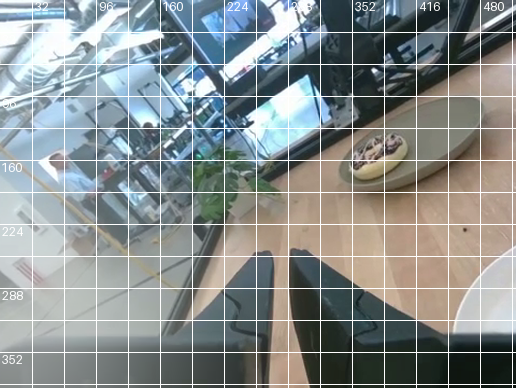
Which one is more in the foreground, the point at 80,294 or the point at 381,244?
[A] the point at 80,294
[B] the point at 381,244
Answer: B
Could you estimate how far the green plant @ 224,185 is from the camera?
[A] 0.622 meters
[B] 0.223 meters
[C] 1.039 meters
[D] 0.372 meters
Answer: A
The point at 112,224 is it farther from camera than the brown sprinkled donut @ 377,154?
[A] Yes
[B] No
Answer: A
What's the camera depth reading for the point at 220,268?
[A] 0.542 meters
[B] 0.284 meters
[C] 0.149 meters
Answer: A
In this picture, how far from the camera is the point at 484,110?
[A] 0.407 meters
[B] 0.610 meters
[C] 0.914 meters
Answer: A
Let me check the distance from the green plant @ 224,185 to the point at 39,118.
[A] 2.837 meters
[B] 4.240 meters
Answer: B
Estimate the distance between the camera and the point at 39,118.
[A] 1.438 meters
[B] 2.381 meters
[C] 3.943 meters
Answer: C
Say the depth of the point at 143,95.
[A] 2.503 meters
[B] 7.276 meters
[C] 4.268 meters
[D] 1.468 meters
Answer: C
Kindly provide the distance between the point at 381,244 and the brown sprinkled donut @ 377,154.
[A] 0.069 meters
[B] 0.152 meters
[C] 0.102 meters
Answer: B
